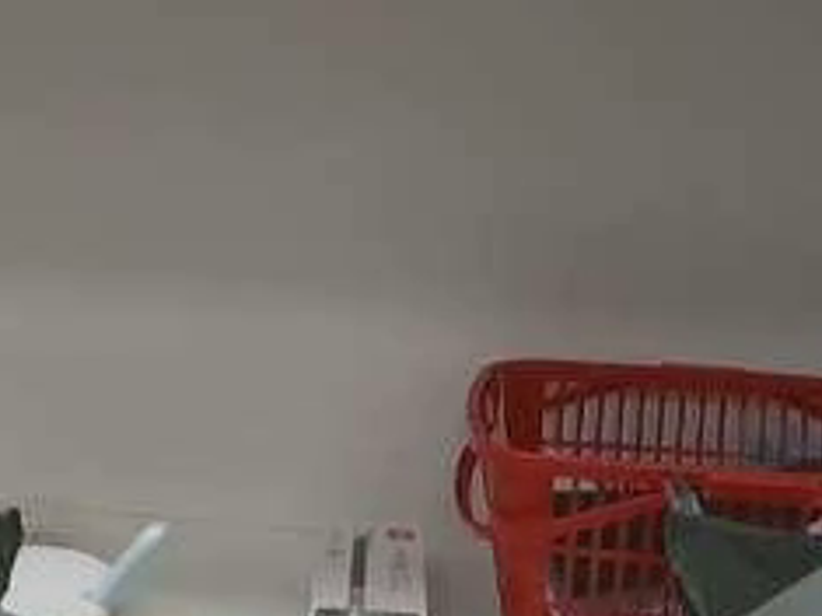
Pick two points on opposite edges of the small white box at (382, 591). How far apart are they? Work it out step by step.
Actual size ≈ 5.6 cm
Opposite edges: (313, 591), (424, 591)
Size in pixels = 424 − 313 = 111 px
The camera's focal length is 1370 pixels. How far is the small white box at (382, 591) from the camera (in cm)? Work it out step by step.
Depth = focal length × actual size / size in pixels = 1370 × 5.6 / 111 = 69.1 cm
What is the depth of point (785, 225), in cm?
74.6
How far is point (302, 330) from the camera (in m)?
0.796
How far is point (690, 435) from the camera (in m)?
0.760
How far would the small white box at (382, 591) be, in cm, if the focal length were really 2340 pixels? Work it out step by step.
Depth = focal length × actual size / size in pixels = 2340 × 5.6 / 111 = 118.1 cm
